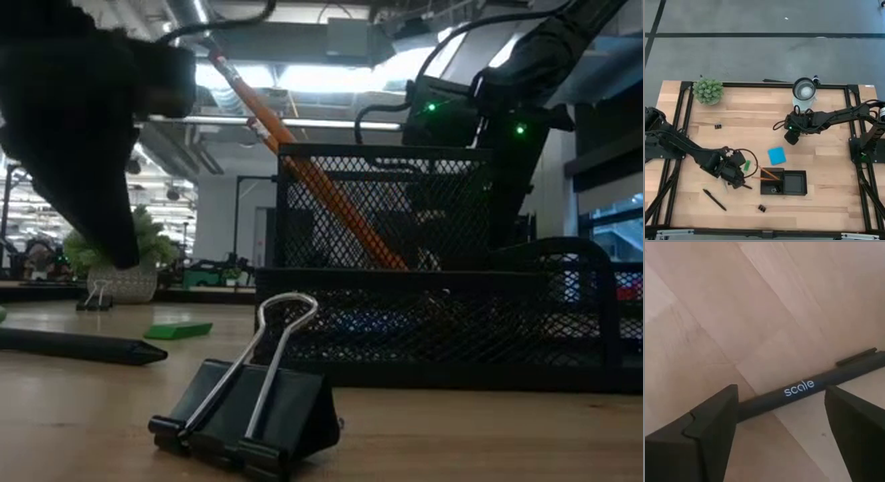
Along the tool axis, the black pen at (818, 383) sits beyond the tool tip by 1.7 cm.
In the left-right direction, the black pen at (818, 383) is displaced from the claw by 2.0 cm right.
